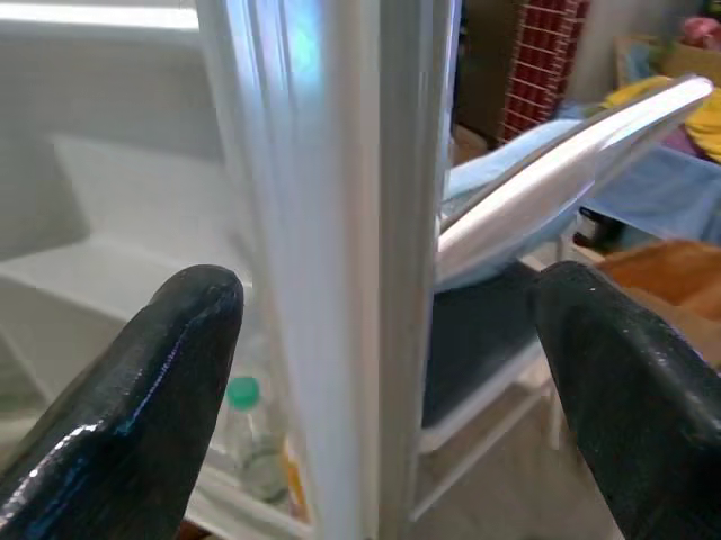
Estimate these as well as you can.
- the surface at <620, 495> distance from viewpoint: 7.2 cm
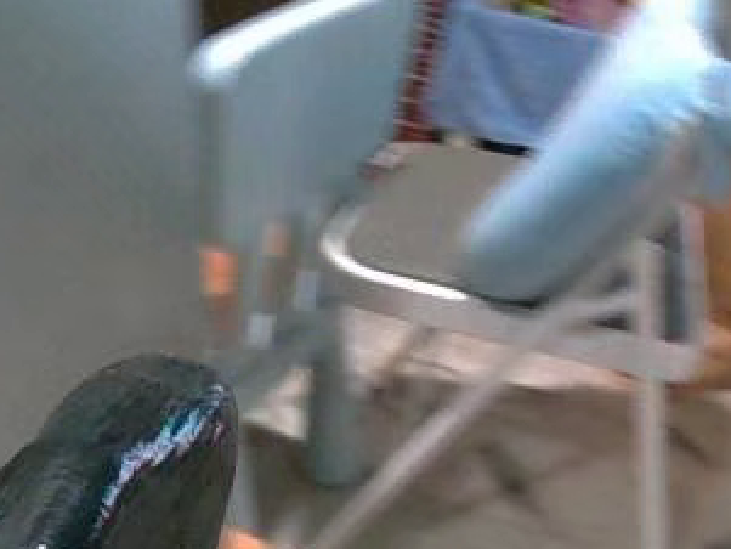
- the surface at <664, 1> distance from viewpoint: 98.1 cm
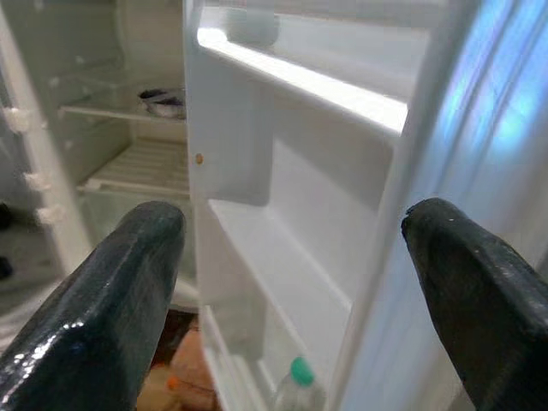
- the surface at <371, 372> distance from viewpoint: 20.9 cm
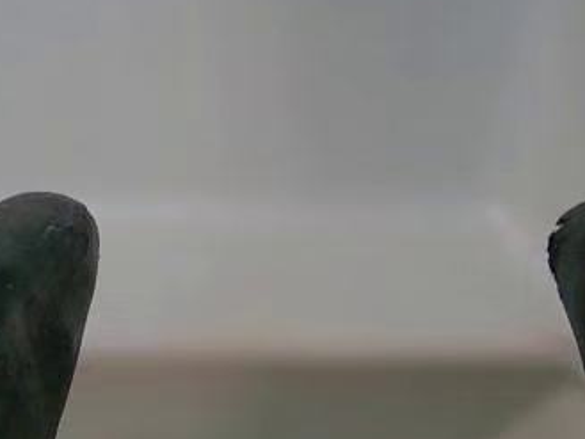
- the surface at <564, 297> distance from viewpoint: 10.2 cm
